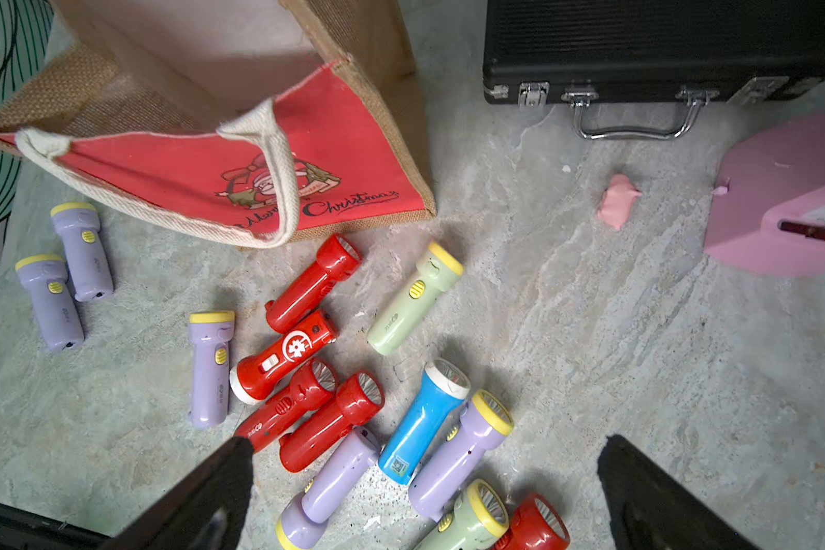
Question: Assuming the gripper stays put, which way should the black hard case at 665,25 be moved to align with it? Answer left or right.
Answer: Left.

Question: To get the pink metronome at 817,193 onto the black hard case at 665,25, is the required image direction down or up?
Answer: Up.

Question: On screen, must the white emblem at 288,354 move down or up to reach the pink metronome at 817,193?
Answer: Up.

Question: Does the white emblem at 288,354 appear to the left of the jaws? Answer yes or no.
Answer: Yes.

